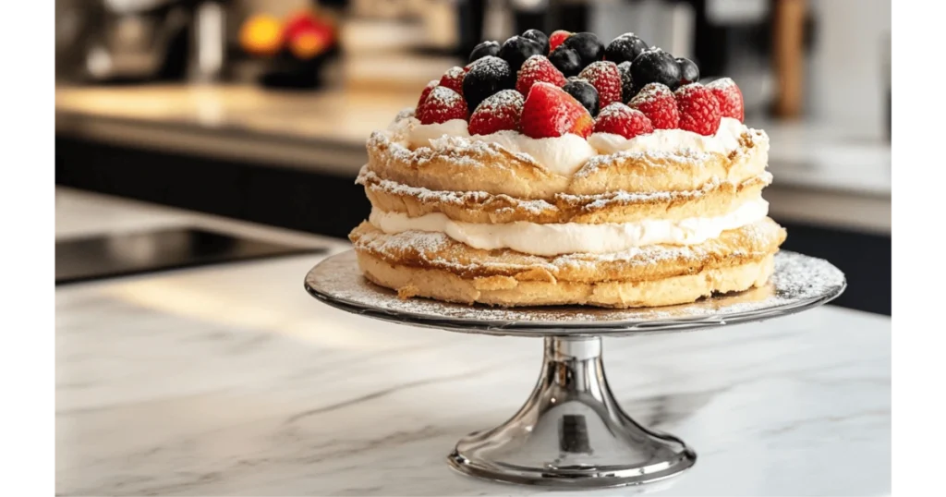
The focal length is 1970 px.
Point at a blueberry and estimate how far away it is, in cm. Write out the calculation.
Pixel: (486, 79)
Edges: (464, 98), (508, 63)
Span in the image = √((508 − 464)² + (98 − 63)²) = 56 px
Actual span ≈ 2.9 cm
Distance from the camera = focal length × actual span ÷ span in the image = 1970 × 2.9 ÷ 56 = 102.0 cm
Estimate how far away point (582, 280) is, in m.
0.947
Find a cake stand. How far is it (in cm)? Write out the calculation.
Pixel: (575, 372)
Edges: (309, 293), (842, 289)
Span in the image = √((842 − 309)² + (293 − 289)²) = 533 px
Actual span ≈ 26.8 cm
Distance from the camera = focal length × actual span ÷ span in the image = 1970 × 26.8 ÷ 533 = 99.1 cm
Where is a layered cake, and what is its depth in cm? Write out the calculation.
Pixel: (569, 182)
Edges: (365, 186), (770, 178)
Span in the image = √((770 − 365)² + (186 − 178)²) = 405 px
Actual span ≈ 20.1 cm
Distance from the camera = focal length × actual span ÷ span in the image = 1970 × 20.1 ÷ 405 = 97.8 cm
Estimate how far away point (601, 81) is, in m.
0.995
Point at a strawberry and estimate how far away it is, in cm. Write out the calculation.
Pixel: (553, 114)
Edges: (522, 105), (593, 124)
Span in the image = √((593 − 522)² + (124 − 105)²) = 73 px
Actual span ≈ 3.6 cm
Distance from the camera = focal length × actual span ÷ span in the image = 1970 × 3.6 ÷ 73 = 97.2 cm
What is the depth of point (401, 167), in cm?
100.7
